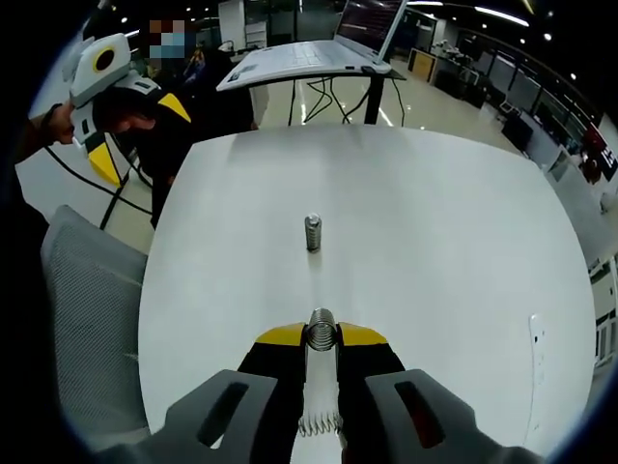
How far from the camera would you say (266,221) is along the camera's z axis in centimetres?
25.1

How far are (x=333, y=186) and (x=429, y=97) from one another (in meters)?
3.757

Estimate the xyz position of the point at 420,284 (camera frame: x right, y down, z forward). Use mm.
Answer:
(119, 56, 209)

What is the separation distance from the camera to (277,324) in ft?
0.620

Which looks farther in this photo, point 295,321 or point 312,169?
point 312,169

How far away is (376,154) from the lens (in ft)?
1.066

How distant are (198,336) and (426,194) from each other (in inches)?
14.18

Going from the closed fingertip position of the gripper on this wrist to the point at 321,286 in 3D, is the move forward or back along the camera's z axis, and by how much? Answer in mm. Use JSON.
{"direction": "forward", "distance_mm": 85}

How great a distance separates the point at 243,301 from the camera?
0.200 meters

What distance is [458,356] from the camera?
0.162m

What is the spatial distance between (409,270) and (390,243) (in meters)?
0.041

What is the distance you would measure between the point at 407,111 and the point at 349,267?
2.688m

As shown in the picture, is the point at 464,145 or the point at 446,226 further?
the point at 464,145

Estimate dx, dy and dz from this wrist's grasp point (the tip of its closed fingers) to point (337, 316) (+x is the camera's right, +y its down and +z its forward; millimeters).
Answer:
(16, 19, 68)

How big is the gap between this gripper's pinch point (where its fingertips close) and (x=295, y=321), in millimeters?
74

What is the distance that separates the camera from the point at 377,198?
0.273 meters

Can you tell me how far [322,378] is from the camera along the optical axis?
161 millimetres

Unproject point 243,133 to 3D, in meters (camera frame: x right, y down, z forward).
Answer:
(-0.150, -0.209, 0.362)

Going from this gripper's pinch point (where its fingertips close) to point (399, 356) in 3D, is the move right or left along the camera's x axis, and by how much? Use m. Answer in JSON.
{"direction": "right", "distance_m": 0.080}

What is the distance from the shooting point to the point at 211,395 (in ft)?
0.139

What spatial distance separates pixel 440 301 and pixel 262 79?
371 mm

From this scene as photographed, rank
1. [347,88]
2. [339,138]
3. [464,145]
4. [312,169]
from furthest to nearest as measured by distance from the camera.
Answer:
1. [347,88]
2. [464,145]
3. [339,138]
4. [312,169]

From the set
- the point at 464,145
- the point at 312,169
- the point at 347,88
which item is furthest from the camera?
the point at 347,88

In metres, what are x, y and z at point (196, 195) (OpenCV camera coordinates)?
(-0.189, -0.064, 0.277)

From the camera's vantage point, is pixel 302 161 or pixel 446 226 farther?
pixel 302 161

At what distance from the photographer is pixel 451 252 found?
0.754 ft

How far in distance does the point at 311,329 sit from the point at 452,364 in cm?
18.5
